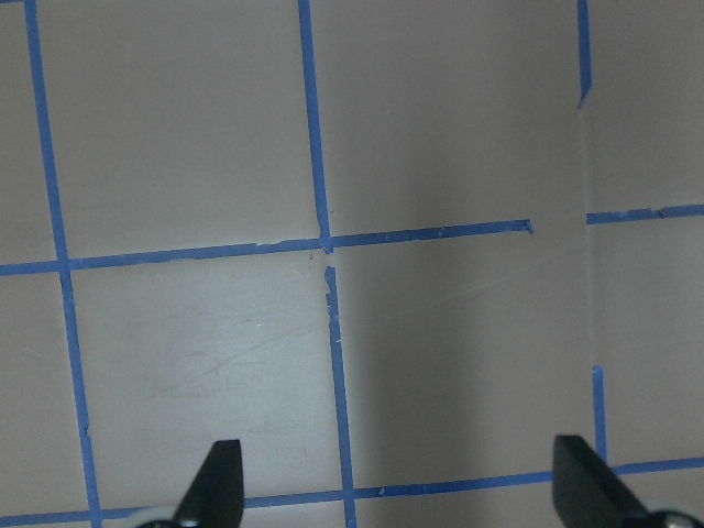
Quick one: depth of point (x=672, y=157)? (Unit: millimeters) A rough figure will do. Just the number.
453

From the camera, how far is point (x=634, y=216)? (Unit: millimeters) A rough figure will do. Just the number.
458

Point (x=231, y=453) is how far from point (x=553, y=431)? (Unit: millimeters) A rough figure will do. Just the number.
417

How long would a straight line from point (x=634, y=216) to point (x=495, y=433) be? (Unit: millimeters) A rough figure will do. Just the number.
235

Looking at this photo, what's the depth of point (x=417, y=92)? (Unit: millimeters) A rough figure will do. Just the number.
447

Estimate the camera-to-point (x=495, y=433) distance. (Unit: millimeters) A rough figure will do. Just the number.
475

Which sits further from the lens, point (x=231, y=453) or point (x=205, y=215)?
point (x=205, y=215)

